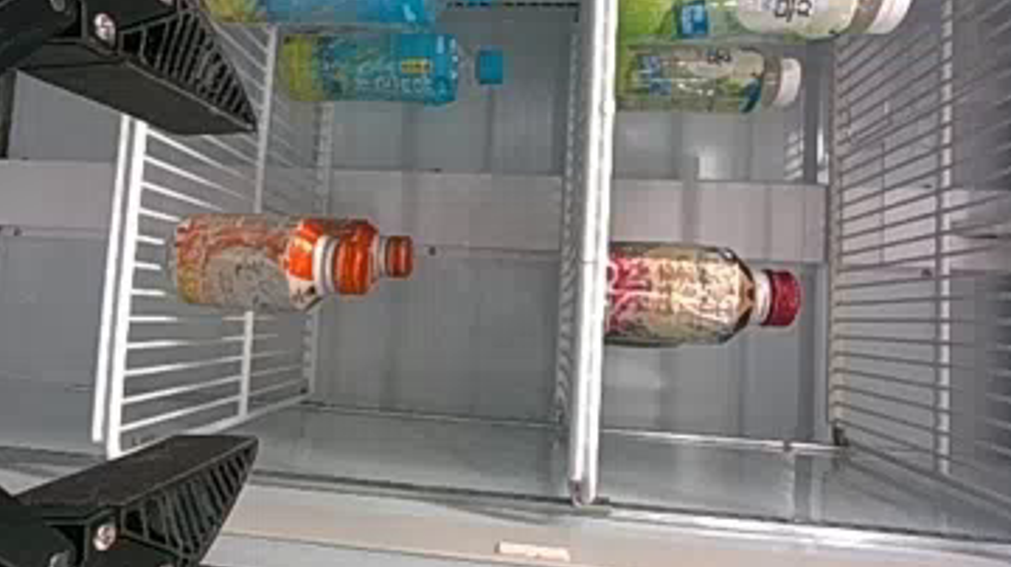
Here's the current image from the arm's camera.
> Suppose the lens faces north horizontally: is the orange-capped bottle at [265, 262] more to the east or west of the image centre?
west
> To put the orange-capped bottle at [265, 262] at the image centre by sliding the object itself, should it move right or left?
right
